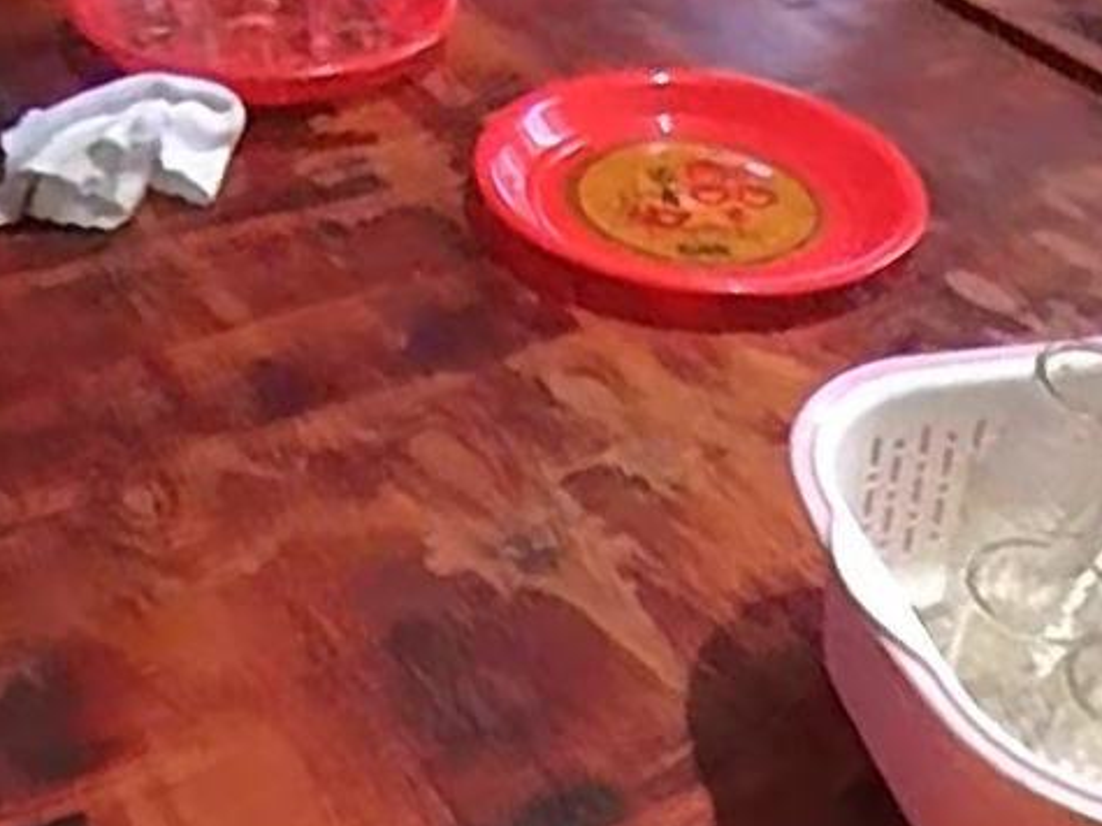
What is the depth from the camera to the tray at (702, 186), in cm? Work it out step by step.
Edges: (473, 177), (929, 197)
Actual size parallel to the image plane ≈ 27.8 cm
Apparent size = sqrt((929 - 473)^2 + (197 - 177)^2) = 456 px
Focal length ≈ 1510 px
Distance = focal length * actual size / apparent size = 1510 * 27.8 / 456 = 92.1 cm
